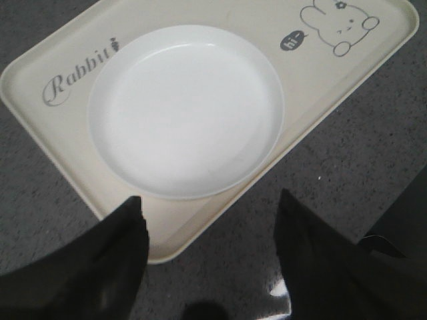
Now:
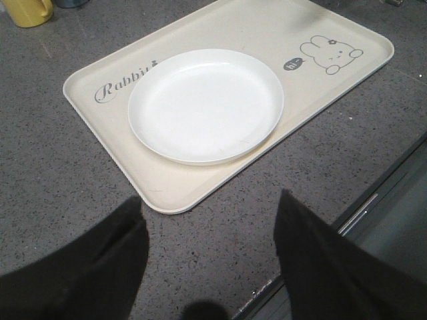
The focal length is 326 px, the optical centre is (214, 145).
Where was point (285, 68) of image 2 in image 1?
[282, 47]
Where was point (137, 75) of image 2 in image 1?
[93, 61]
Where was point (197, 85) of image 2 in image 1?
[173, 77]
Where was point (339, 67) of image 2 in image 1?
[350, 44]
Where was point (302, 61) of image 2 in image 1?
[304, 35]
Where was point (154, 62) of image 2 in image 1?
[113, 40]
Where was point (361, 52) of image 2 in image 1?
[376, 21]
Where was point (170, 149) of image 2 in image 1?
[147, 174]
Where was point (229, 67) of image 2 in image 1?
[213, 49]
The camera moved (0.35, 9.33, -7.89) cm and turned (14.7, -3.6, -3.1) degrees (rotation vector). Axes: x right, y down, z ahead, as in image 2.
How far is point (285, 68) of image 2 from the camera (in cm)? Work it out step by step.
In image 1: (282, 47)
Lens distortion: small
Corrected for the turn = (282, 47) rotated by (-14.7, 3.6, 3.1) degrees = (303, 137)
Disparity in y = 137 - 68 = 69 px
Pixels from centre = 137 - 145 = -8 px
Depth = (focal length * move down - pixels from centre * move ahead) / disparity = (326 * 9.33 - (-8) * (-7.89)) / 69 = (3041.58 - 63.12) / 69 = 2978.46 / 69 = 43.2 cm
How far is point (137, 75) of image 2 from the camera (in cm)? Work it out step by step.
In image 1: (93, 61)
Lens distortion: small
Corrected for the turn = (93, 61) rotated by (-14.7, 3.6, 3.1) degrees = (122, 142)
Disparity in y = 142 - 75 = 67 px
Pixels from centre = 142 - 145 = -3 px
Depth = (focal length * move down - pixels from centre * move ahead) / disparity = (326 * 9.33 - (-3) * (-7.89)) / 67 = (3041.58 - 23.67) / 67 = 3017.91 / 67 = 45.0 cm
